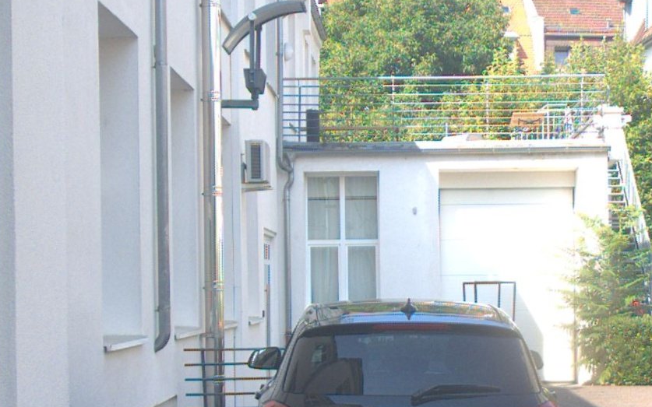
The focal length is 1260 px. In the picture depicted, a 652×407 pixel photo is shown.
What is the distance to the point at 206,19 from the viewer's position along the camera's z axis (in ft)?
45.3

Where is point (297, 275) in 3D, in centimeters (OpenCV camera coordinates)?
(-48, 120, 2206)

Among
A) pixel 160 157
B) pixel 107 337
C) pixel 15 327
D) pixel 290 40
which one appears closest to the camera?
pixel 15 327

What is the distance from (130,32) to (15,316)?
547 centimetres

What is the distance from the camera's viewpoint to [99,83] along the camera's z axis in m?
10.6

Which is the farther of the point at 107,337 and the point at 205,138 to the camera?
the point at 205,138

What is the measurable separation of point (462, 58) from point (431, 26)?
198 centimetres

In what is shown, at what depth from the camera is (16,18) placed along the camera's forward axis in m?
5.33

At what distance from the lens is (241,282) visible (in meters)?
16.1

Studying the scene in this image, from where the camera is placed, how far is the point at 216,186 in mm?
13386

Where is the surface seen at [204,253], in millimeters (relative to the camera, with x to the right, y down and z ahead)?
(-1300, 511, 13612)

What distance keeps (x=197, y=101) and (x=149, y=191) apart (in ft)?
9.15

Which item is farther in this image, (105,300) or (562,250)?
(562,250)

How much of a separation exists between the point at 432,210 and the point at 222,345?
918cm

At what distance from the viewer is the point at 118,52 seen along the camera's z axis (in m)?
10.6

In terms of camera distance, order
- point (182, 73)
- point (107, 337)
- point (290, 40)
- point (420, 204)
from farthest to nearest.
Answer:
point (290, 40)
point (420, 204)
point (182, 73)
point (107, 337)

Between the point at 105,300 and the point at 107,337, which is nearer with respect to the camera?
the point at 105,300

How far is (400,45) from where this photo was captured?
51279 mm

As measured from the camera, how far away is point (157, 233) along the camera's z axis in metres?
11.1

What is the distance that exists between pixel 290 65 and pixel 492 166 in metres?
6.73

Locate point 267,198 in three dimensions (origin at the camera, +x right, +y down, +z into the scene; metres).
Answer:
(-0.93, -0.08, 20.17)

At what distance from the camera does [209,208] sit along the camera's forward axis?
13.7m

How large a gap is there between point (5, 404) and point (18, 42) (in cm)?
143
